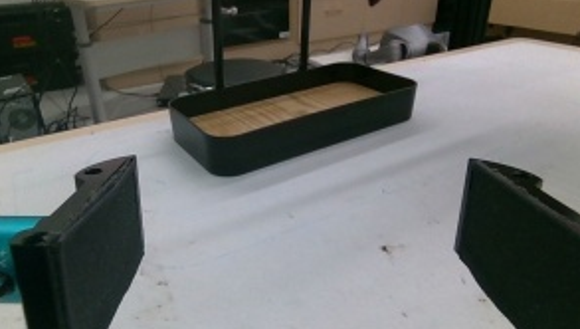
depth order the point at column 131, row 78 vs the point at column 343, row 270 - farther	The point at column 131, row 78.
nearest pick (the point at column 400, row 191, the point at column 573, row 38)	The point at column 400, row 191.
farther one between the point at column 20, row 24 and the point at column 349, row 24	The point at column 349, row 24.
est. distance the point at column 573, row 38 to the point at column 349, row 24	1.32 m.
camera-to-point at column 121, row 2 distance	1.23 m.
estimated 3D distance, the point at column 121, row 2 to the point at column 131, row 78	1.31 m.
